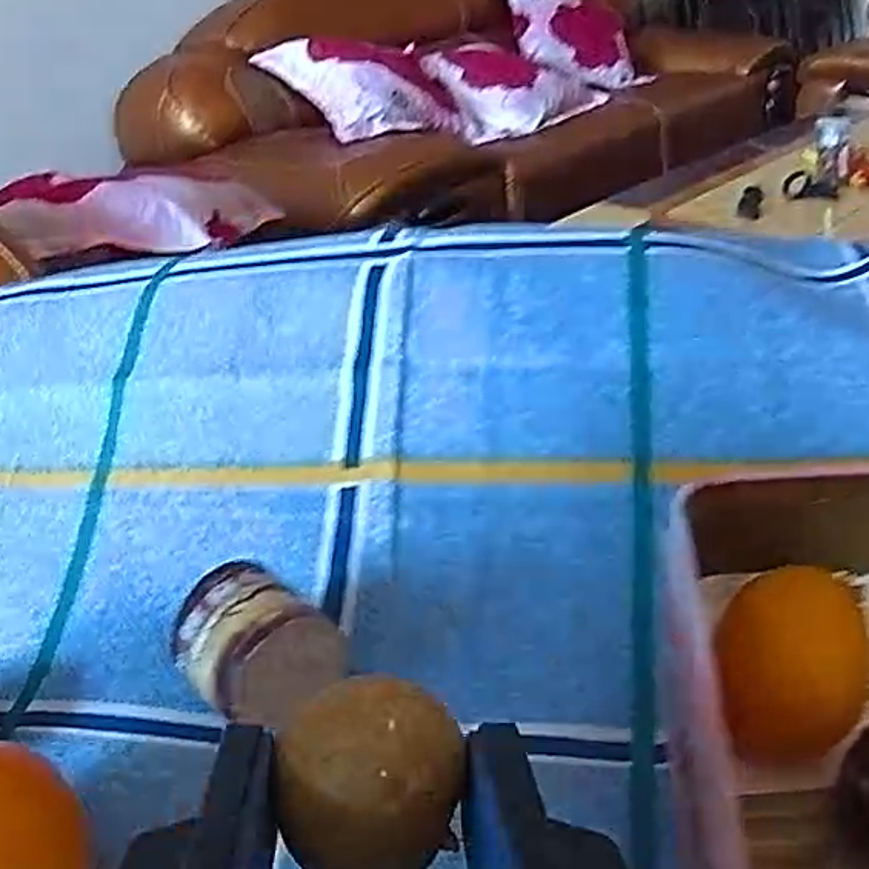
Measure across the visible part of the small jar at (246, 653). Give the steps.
Actual span ≈ 3.3 cm
Edges: (199, 700), (305, 595)
Apparent span = √((305 − 199)² + (700 − 595)²) = 149 px
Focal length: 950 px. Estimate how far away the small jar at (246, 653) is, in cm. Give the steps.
Distance = focal length × actual span / apparent span = 950 × 3.3 / 149 = 21.0 cm
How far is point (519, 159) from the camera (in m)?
2.02
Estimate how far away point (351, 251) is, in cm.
29.3
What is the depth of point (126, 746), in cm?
21.5
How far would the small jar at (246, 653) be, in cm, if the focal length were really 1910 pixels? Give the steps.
Distance = focal length × actual span / apparent span = 1910 × 3.3 / 149 = 42.3 cm
